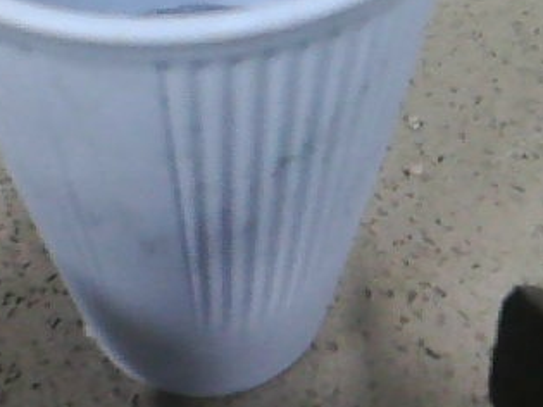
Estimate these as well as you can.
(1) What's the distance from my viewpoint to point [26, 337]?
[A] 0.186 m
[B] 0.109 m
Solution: [A] 0.186 m
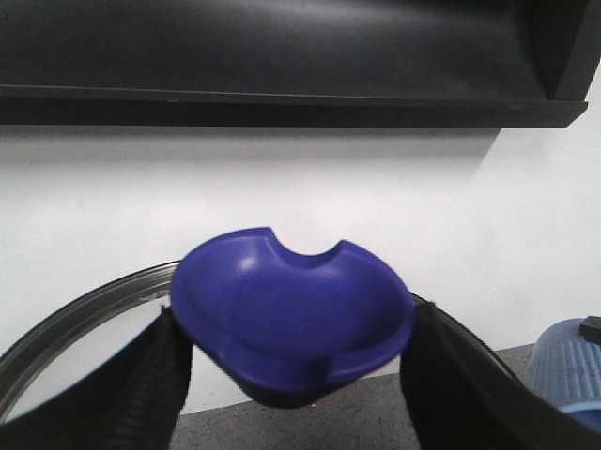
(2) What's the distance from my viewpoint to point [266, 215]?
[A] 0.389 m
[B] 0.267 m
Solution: [A] 0.389 m
